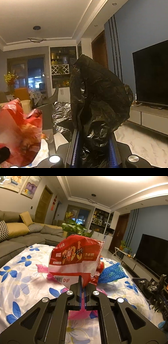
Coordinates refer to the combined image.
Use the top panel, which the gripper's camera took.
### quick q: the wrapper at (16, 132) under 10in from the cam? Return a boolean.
true

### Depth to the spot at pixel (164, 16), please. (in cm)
149.8cm

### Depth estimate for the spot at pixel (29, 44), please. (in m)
4.708m

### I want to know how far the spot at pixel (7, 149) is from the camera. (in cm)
15.5cm

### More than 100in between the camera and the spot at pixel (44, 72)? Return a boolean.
true

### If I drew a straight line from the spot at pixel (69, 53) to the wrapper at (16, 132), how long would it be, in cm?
514.5cm

